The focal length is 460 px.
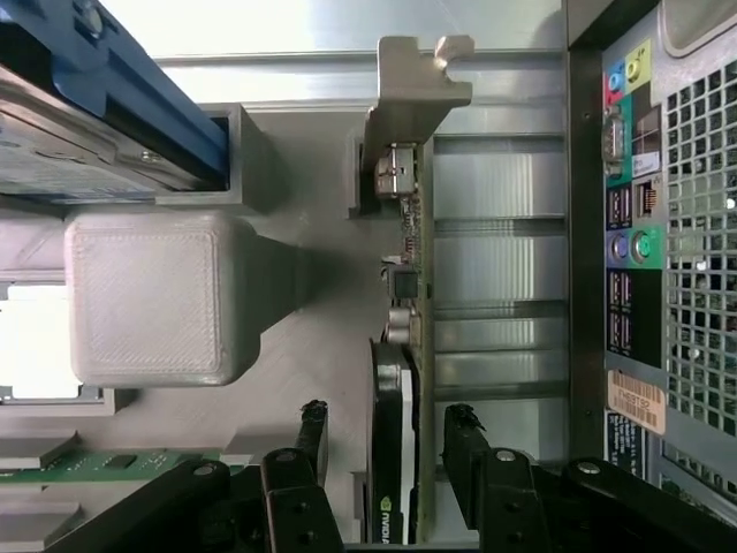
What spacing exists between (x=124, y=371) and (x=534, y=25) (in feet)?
0.75

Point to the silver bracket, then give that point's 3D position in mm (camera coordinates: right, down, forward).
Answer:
(409, 104), at (9, -37, 93)

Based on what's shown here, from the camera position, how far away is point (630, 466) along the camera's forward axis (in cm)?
20.4

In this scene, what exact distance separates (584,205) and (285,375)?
0.16 meters

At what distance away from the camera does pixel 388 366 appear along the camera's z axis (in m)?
0.14

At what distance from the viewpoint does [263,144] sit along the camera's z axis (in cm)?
19.8

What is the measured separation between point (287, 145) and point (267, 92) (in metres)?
0.03

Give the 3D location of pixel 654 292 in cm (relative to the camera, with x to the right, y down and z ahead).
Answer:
(10.7, 0.4, 16.8)

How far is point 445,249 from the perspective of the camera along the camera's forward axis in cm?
21.8

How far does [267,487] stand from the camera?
0.297 ft

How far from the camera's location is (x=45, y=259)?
0.21 m

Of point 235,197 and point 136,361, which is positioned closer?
point 136,361

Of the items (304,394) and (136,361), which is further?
(304,394)

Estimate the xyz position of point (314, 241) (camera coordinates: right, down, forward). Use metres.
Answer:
(-0.024, -0.019, 0.210)

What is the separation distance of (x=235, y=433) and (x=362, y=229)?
113mm

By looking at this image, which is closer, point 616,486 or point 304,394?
point 616,486

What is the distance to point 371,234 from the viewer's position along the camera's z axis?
0.691ft

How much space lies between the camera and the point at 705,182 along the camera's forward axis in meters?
0.14
